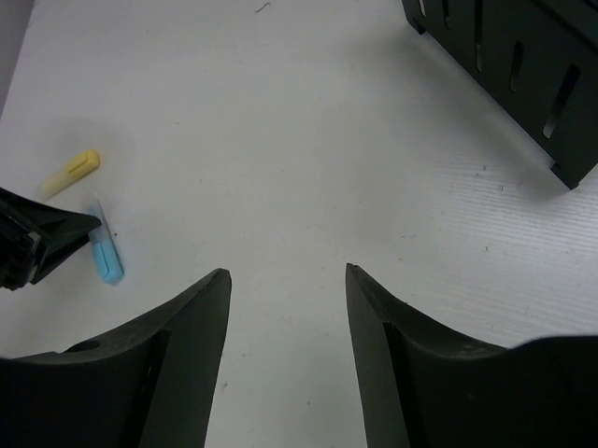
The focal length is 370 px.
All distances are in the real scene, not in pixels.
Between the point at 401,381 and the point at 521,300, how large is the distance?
218 millimetres

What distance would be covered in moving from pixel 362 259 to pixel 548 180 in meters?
0.14

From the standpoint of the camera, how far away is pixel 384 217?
29.1 centimetres

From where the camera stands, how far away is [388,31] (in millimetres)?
315

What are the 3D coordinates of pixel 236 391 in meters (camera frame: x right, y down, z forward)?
(-0.056, 0.145, 0.324)

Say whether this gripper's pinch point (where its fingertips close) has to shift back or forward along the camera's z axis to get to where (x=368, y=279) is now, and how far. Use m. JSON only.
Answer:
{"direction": "back", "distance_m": 0.024}

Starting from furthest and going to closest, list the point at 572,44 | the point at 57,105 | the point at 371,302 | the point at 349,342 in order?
1. the point at 57,105
2. the point at 349,342
3. the point at 572,44
4. the point at 371,302

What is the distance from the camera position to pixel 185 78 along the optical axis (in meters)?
0.42

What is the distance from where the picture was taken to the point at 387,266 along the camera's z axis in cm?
28.4

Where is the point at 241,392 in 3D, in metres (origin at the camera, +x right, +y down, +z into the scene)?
(-0.052, 0.145, 0.321)

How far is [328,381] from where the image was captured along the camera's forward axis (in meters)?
0.29

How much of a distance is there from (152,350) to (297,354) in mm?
247

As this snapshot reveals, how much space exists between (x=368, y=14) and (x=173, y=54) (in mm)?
236

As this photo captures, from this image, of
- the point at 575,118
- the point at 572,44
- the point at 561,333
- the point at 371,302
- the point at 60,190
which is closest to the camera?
the point at 371,302

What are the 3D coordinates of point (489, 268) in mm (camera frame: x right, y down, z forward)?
(130, 29, 253)

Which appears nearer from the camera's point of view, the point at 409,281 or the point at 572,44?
the point at 572,44

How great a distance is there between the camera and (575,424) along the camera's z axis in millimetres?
29

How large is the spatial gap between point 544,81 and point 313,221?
18.8 centimetres

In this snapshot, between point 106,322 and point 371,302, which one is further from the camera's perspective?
point 106,322

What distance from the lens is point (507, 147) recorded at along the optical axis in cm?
26.0

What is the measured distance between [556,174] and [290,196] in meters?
0.20

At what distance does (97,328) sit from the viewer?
41.4 cm

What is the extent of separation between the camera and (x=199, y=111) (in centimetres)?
39.8

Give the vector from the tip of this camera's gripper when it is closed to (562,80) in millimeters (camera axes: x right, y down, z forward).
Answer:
(124, -85, 16)

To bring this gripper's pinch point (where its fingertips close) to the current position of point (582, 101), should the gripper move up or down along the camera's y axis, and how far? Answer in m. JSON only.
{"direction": "up", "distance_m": 0.075}

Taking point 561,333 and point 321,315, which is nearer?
point 561,333

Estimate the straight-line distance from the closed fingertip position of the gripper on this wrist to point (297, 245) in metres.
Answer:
0.17
